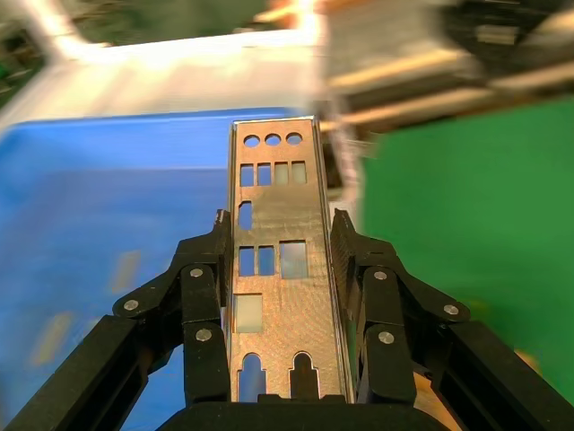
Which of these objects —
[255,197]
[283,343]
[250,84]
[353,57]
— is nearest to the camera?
[283,343]

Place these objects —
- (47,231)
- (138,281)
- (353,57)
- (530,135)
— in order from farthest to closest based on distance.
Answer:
(353,57)
(530,135)
(47,231)
(138,281)

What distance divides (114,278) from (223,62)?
16.48 inches

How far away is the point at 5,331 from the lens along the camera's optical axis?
0.328 m

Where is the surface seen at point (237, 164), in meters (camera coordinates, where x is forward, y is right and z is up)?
(0.181, -0.023, 0.024)

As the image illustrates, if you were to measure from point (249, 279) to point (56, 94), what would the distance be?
2.308ft

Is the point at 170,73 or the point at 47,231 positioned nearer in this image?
the point at 47,231

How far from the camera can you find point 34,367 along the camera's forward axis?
0.992 ft

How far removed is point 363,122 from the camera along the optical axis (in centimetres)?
104.6

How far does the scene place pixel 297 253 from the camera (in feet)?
0.510

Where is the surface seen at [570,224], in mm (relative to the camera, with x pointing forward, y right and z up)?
(576, 403, -12)

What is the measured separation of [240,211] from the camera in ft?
0.554

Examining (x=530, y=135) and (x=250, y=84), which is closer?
(x=250, y=84)

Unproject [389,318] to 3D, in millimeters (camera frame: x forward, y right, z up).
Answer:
(104, 27, -27)

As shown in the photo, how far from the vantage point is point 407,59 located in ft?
3.153

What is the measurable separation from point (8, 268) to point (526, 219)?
0.682 meters

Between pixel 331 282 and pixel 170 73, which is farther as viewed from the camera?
pixel 170 73

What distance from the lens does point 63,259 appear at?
0.376 metres

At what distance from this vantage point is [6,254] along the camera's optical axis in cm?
39.0

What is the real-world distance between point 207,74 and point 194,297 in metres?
0.576

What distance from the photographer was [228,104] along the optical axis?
55.3 centimetres

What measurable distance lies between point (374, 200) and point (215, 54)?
38.1 centimetres

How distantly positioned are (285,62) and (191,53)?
0.187 m
